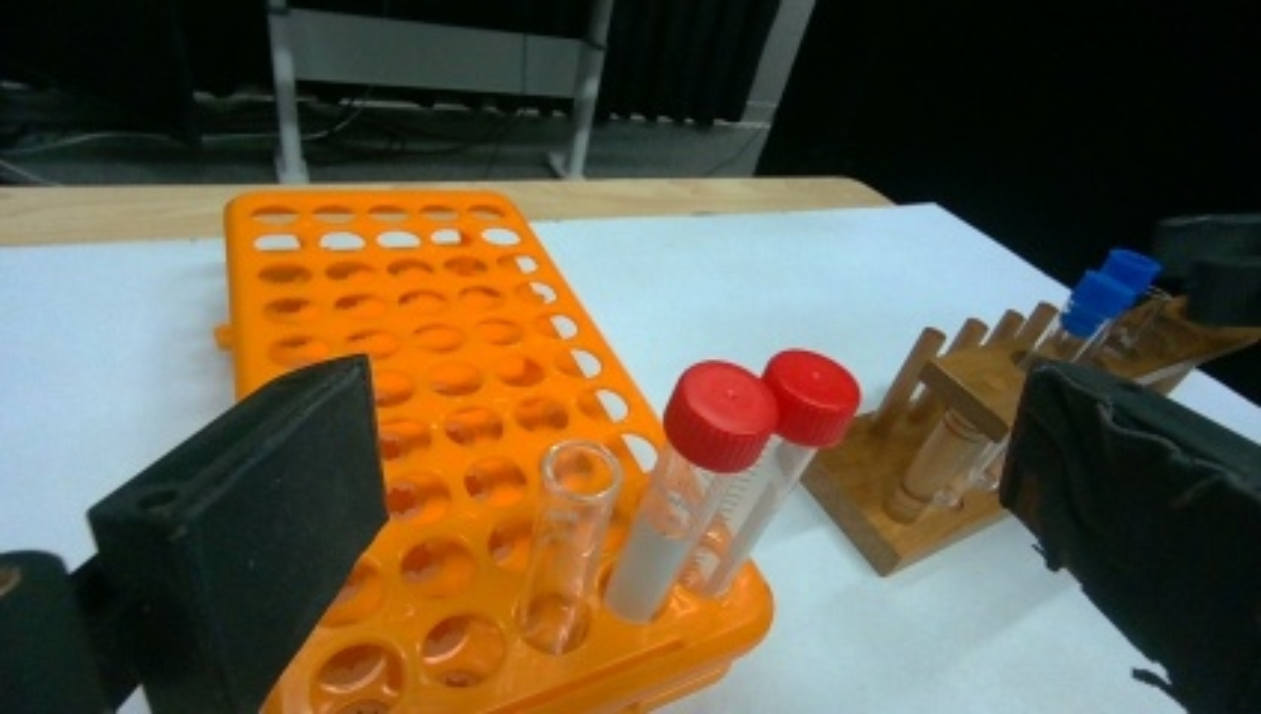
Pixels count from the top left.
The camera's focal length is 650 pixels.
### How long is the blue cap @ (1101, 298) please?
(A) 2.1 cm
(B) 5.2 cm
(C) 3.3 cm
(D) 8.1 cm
A

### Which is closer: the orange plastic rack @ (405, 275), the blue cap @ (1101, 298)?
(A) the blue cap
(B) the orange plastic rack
A

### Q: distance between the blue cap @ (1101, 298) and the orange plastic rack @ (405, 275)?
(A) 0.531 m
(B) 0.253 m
B

